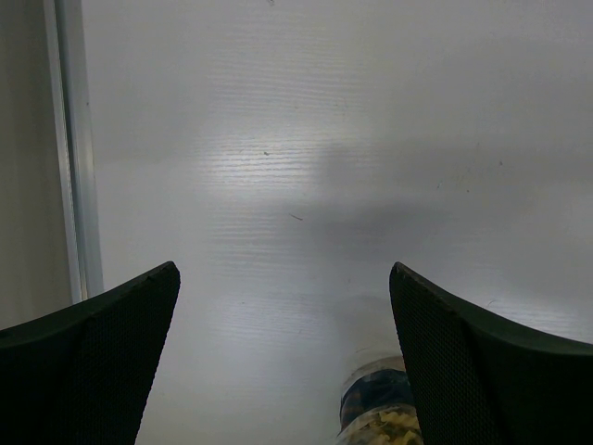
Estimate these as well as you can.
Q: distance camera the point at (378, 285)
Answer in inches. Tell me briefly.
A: The range from the camera to the point at (378, 285) is 11.9in.
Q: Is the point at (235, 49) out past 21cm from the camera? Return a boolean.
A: true
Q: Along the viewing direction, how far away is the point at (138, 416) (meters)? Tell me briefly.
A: Looking through the camera, the point at (138, 416) is about 0.113m away.
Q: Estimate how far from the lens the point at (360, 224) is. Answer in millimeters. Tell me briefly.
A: The camera is separated from the point at (360, 224) by 297mm.
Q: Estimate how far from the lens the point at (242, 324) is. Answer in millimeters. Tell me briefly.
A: Relative to the camera, the point at (242, 324) sits at a depth of 320mm.
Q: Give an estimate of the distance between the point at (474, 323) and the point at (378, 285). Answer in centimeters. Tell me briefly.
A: The segment joining the point at (474, 323) and the point at (378, 285) has a length of 22.4cm.
